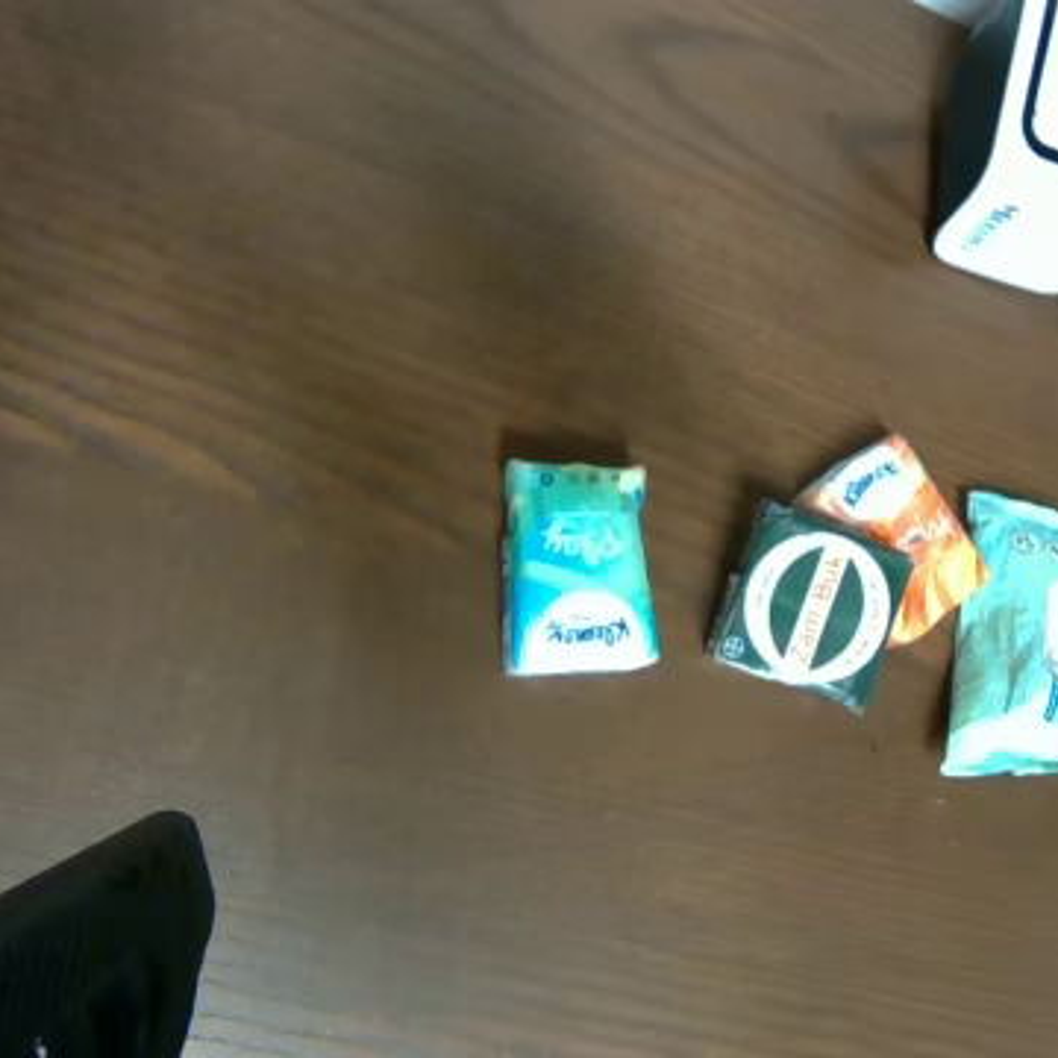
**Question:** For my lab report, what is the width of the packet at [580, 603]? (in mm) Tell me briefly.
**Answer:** Measured across, the packet at [580, 603] comes to 49 mm.

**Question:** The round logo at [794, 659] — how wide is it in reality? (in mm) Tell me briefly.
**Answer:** The physical width of the round logo at [794, 659] comes out to 55 mm.

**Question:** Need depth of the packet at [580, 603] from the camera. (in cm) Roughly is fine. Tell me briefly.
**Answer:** Measured from the camera, the packet at [580, 603] is 33 cm away.

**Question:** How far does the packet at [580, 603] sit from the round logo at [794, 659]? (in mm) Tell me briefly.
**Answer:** The Euclidean distance from the round logo at [794, 659] to the packet at [580, 603] measures 85 mm.

